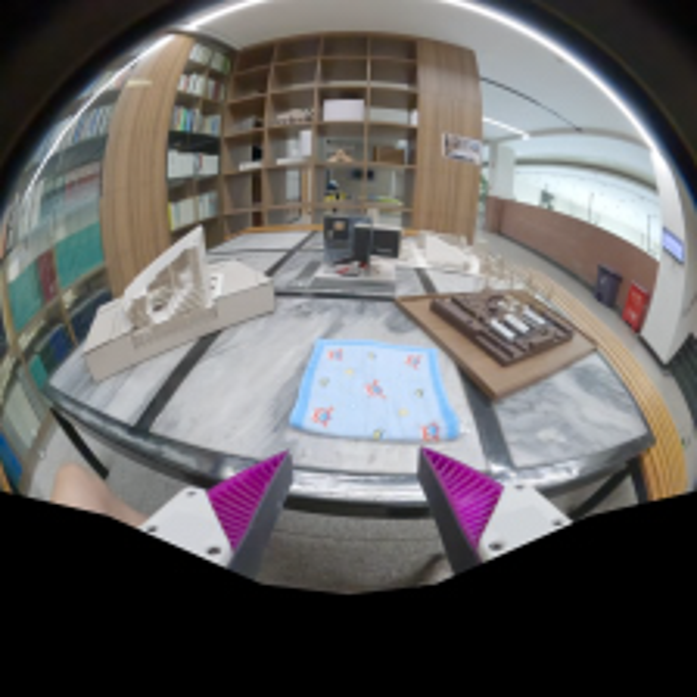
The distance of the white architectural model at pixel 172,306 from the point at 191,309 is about five centimetres.
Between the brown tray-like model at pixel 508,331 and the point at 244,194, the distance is three hundred sixty-five centimetres.
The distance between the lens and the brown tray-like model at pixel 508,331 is fifty-eight centimetres.
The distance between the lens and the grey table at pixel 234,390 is forty-six centimetres.
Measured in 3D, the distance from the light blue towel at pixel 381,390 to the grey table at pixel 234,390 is twenty-six centimetres.
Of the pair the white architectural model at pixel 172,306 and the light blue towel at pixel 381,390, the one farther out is the white architectural model.
